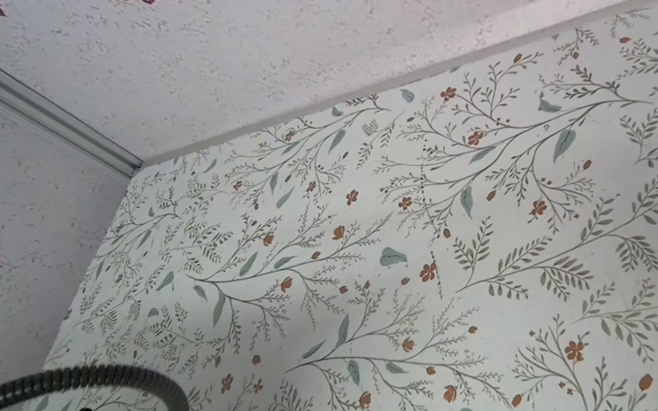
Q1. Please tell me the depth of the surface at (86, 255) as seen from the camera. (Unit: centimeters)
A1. Roughly 91.4 centimeters from the viewpoint.

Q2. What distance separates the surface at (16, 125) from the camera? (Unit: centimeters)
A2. Looks like 87.5 centimeters.

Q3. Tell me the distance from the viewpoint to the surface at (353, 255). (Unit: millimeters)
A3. Its depth is about 465 millimeters.

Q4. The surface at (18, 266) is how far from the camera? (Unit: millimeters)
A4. Looks like 844 millimeters.

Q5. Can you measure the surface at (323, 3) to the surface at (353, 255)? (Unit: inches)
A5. I get 10.9 inches.

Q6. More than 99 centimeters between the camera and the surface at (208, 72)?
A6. nope

